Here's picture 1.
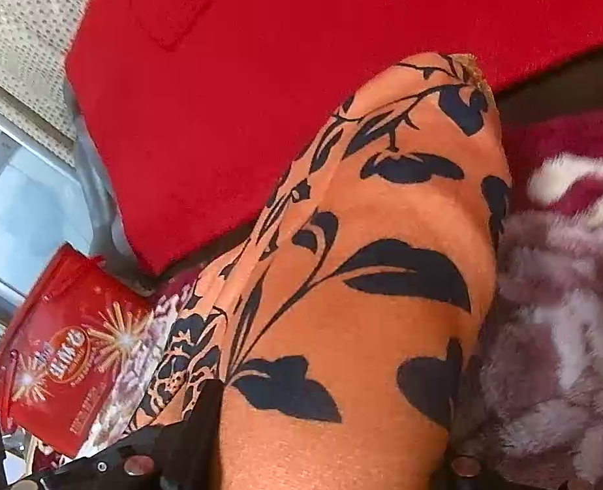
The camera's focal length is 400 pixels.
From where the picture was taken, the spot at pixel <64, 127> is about 111.5 cm away.
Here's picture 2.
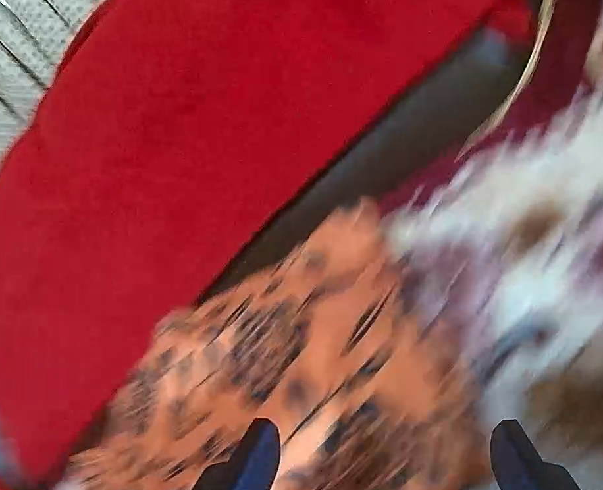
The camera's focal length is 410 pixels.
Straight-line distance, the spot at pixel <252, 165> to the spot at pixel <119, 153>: 22.0 cm.
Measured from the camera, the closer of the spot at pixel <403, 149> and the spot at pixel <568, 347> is the spot at pixel <568, 347>.
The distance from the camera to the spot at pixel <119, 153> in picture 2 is 52.8 cm.
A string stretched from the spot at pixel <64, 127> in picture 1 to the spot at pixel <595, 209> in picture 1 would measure 138.3 cm.
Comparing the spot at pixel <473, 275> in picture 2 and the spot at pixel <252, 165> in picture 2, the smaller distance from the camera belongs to the spot at pixel <473, 275> in picture 2.
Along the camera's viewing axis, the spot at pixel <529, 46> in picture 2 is 35.4 cm out.
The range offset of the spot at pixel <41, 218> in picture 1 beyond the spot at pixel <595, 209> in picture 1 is 96.1 cm.
